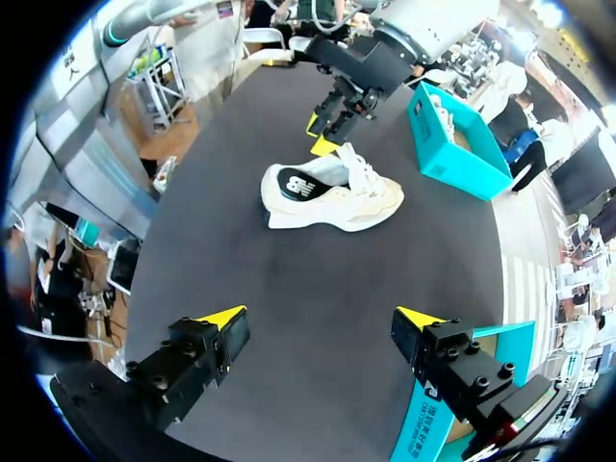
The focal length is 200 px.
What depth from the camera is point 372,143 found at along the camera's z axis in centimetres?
51.1

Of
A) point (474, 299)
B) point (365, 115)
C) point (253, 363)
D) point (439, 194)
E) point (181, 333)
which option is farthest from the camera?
point (439, 194)

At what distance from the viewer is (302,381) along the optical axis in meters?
0.297

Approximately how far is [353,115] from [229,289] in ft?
1.127

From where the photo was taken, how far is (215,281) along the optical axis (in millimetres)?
337

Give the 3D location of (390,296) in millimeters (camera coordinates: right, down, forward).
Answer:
(136, 119, 373)

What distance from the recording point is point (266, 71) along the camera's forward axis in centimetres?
61.7

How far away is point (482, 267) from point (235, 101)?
91.5 centimetres

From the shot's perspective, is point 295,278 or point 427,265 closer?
point 295,278

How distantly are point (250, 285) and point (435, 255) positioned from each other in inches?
15.87

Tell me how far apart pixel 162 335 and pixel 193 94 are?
104.3 cm

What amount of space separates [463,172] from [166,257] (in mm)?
760

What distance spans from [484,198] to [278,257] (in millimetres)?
664

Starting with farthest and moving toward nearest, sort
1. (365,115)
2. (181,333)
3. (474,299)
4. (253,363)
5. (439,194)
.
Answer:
(439,194), (474,299), (253,363), (365,115), (181,333)

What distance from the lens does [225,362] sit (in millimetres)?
74

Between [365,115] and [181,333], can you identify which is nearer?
[181,333]

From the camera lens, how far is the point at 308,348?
32.1cm

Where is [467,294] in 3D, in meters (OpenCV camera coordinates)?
(0.364, 0.143, 0.396)

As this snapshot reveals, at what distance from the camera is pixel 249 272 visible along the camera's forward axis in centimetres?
35.3

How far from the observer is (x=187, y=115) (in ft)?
4.851

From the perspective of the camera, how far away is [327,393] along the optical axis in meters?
0.293

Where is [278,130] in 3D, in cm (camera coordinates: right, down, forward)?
(-11.6, -28.6, 48.5)
